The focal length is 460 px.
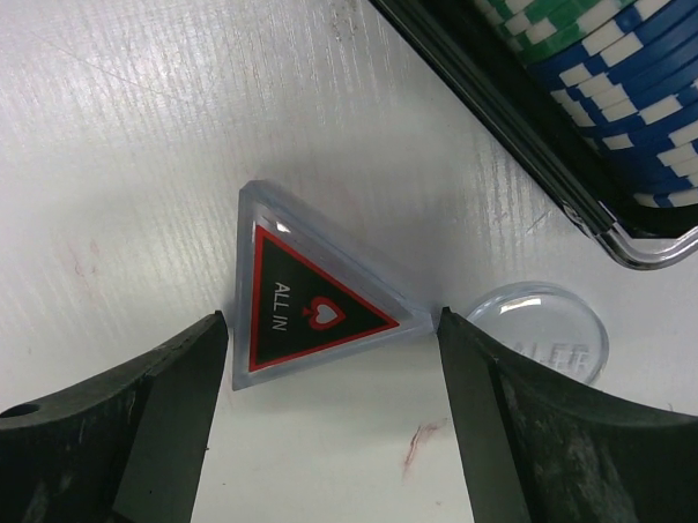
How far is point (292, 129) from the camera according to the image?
5.03 inches

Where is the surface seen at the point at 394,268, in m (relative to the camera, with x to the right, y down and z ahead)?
(0.014, 0.002, 0.143)

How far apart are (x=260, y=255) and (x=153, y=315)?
0.160 ft

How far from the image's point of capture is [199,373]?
0.12m

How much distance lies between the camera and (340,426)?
17.2 cm

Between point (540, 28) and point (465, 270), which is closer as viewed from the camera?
point (540, 28)

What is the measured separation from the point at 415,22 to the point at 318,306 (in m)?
0.09

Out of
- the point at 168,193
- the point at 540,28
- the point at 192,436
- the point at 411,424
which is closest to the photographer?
the point at 540,28

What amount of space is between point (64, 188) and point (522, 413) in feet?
0.46

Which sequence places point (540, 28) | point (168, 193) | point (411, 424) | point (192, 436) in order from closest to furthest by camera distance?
point (540, 28) < point (192, 436) < point (168, 193) < point (411, 424)

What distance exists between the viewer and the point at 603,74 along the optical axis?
0.263 ft

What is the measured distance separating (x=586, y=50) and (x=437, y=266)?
0.08 metres

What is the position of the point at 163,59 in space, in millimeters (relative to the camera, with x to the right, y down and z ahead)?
(-50, -54, 122)

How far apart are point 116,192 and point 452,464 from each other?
0.511 feet

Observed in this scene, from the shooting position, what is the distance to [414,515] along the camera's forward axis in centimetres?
19.0

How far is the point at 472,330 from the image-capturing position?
0.12 m

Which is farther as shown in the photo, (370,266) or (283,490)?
(283,490)

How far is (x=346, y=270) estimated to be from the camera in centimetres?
14.0

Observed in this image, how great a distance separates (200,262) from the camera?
0.479ft

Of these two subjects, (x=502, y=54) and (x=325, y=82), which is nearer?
(x=502, y=54)

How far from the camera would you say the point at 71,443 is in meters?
0.07

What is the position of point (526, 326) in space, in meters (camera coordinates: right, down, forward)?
(0.059, 0.021, 0.150)

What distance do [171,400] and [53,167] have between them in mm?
83
